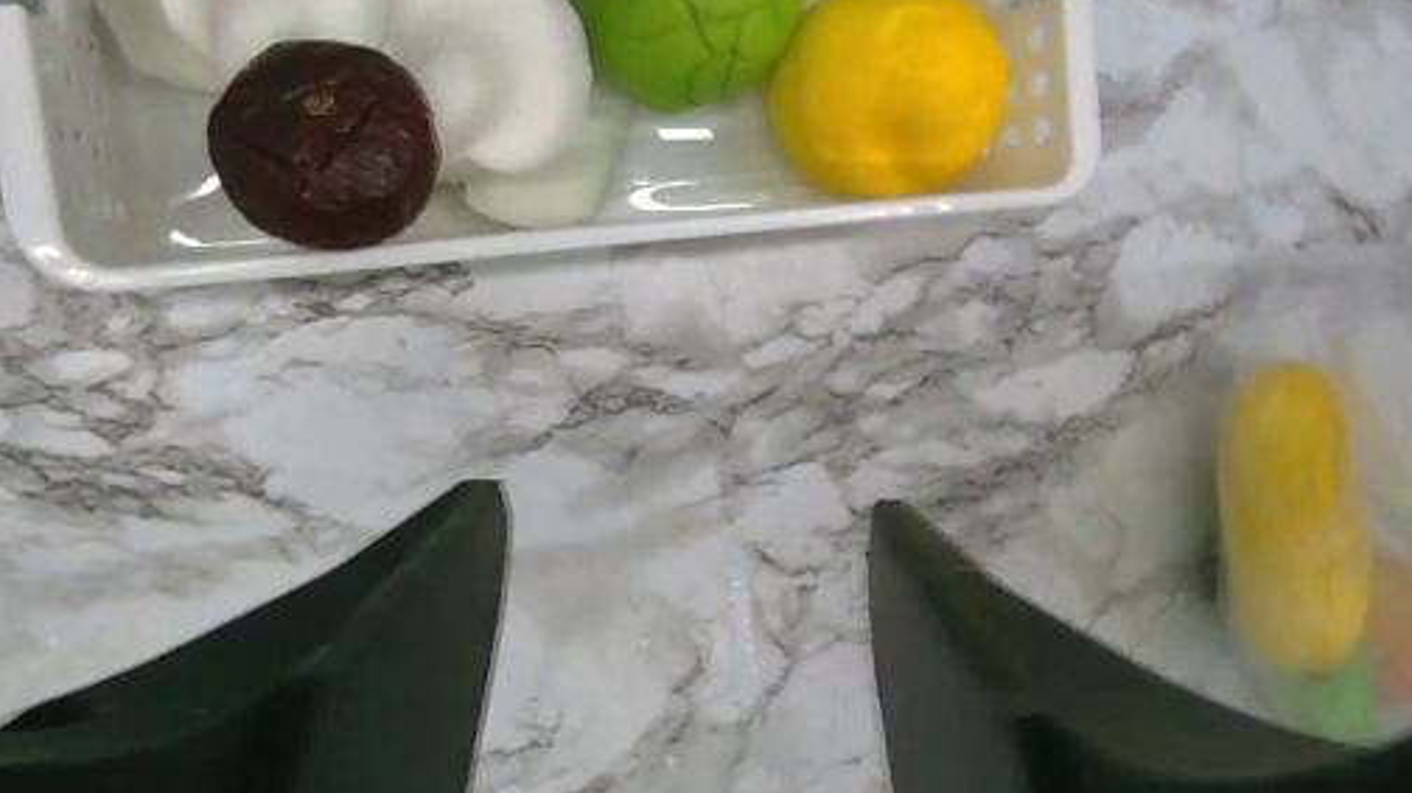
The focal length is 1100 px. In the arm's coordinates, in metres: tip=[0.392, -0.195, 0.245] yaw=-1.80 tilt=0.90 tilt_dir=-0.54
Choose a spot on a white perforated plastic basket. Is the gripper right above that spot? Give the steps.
White perforated plastic basket: pixel (141, 197)
Where the gripper would land: (457, 426)
Gap right in the picture ≈ -0.093 m
Gap up in the picture ≈ 0.071 m
Picture right, in the arm's axes = (cos(yaw), sin(yaw)) = (cos(-1.80), sin(-1.80)) = (-0.227, -0.974)
Picture up, in the arm's axes = (-sin(yaw), cos(yaw)) = (0.974, -0.227)
Move = gap right × picture right + gap up × picture up = -0.093 × (-0.227, -0.974) + 0.071 × (0.974, -0.227) = (0.090, 0.074) m
New position = tip + move = (0.392, -0.195) + (0.090, 0.074) = (0.482, -0.121) m
Distance to move = √(0.090² + 0.074²) = 0.117 m
Lined up (within 0.02 m)? 0.117 ≥ 0.02, so no
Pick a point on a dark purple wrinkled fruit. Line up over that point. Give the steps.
Dark purple wrinkled fruit: pixel (320, 135)
Where the gripper would land: (457, 426)
Gap right in the picture ≈ -0.044 m
Gap up in the picture ≈ 0.073 m
Picture right, in the arm's axes = (cos(yaw), sin(yaw)) = (cos(-1.80), sin(-1.80)) = (-0.227, -0.974)
Picture up, in the arm's axes = (-sin(yaw), cos(yaw)) = (0.974, -0.227)
Move = gap right × picture right + gap up × picture up = -0.044 × (-0.227, -0.974) + 0.073 × (0.974, -0.227) = (0.081, 0.026) m
New position = tip + move = (0.392, -0.195) + (0.081, 0.026) = (0.473, -0.169) m
Distance to move = √(0.081² + 0.026²) = 0.085 m
Lined up already (within 0.02 m)? 0.085 ≥ 0.02, so no
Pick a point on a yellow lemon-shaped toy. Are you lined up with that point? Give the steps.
Yellow lemon-shaped toy: pixel (889, 91)
Where the gripper would land: (457, 426)
Gap right in the picture ≈ 0.120 m
Gap up in the picture ≈ 0.104 m
Picture right, in the arm's axes = (cos(yaw), sin(yaw)) = (cos(-1.80), sin(-1.80)) = (-0.227, -0.974)
Picture up, in the arm's axes = (-sin(yaw), cos(yaw)) = (0.974, -0.227)
Move = gap right × picture right + gap up × picture up = 0.120 × (-0.227, -0.974) + 0.104 × (0.974, -0.227) = (0.074, -0.140) m
New position = tip + move = (0.392, -0.195) + (0.074, -0.140) = (0.466, -0.335) m
Distance to move = √(0.074² + (-0.140)²) = 0.158 m
Lined up (within 0.02 m)? 0.158 ≥ 0.02, so no
